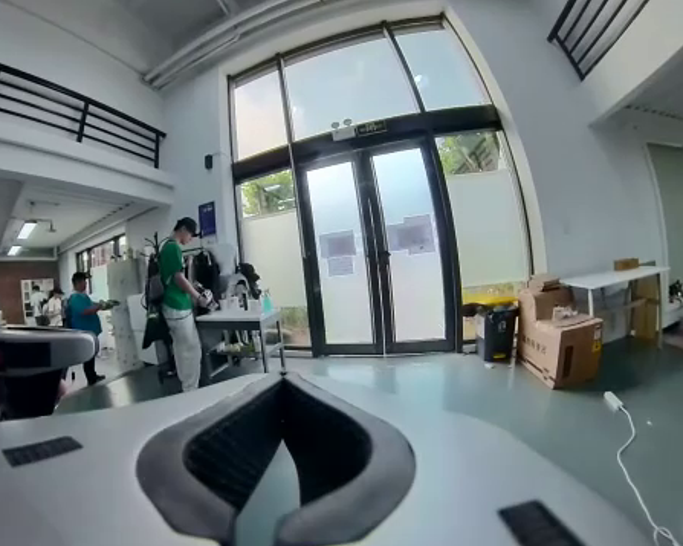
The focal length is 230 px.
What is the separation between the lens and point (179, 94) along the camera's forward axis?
100.82 inches

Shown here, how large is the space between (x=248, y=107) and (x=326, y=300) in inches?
118.44

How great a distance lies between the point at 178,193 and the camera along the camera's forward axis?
2.633 metres

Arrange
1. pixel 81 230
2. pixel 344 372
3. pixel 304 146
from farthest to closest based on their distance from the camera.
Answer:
pixel 81 230 → pixel 304 146 → pixel 344 372

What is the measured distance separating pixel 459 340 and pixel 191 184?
386.2 cm

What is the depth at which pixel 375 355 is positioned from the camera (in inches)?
104.65

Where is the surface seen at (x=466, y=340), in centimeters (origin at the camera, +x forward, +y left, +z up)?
(248.1, -140.2, -73.5)

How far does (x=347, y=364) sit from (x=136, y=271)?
3.075 meters

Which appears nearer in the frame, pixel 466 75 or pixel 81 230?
pixel 466 75

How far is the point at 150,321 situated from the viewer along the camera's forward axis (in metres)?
1.866

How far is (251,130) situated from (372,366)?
3.413 meters

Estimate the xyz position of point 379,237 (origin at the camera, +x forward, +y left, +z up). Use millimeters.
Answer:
(2585, -428, 385)

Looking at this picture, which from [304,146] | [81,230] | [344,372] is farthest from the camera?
[81,230]

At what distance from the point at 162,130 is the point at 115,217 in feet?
5.974

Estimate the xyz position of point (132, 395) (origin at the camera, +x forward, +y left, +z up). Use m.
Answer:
(1.709, 2.198, -1.417)

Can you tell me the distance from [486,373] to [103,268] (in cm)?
661.4

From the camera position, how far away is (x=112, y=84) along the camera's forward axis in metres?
1.666

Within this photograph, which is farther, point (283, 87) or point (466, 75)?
point (283, 87)

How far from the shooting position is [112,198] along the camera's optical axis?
6.456ft

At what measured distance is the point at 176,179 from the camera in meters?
2.630

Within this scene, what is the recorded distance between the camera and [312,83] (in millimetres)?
2598

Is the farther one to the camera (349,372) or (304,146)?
(304,146)

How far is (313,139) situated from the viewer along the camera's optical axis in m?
2.576
